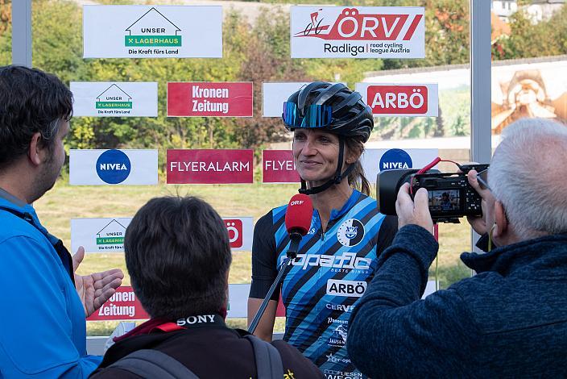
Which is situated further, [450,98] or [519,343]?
[450,98]

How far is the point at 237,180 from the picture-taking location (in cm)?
462

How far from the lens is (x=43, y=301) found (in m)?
1.77

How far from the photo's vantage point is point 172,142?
15.3ft

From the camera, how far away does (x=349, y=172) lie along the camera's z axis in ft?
9.68

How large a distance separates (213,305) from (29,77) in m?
0.93

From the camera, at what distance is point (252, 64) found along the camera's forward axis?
4859 millimetres

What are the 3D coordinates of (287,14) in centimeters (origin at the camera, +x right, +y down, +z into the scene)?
(3, -121, 487)

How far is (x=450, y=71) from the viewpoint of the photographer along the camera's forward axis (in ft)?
15.8

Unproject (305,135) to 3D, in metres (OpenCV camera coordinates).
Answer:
(0.09, -0.23, 2.96)

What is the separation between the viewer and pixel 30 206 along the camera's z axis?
2.01 metres

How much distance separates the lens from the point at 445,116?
4867 millimetres

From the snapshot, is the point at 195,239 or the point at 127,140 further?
the point at 127,140

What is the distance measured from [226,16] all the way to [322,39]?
2.34ft

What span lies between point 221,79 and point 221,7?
46 centimetres

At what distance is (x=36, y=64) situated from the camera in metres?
4.58

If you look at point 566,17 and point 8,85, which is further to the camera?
point 566,17

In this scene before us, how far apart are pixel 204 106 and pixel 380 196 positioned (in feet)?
8.63

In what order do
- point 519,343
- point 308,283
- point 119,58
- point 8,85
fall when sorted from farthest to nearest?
point 119,58 > point 308,283 > point 8,85 > point 519,343

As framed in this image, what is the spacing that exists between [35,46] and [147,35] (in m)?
0.80

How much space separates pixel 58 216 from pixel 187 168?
106 centimetres

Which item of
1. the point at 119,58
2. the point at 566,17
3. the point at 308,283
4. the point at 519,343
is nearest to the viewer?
the point at 519,343

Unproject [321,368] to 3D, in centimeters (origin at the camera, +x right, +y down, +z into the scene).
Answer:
(14, 67, 262)
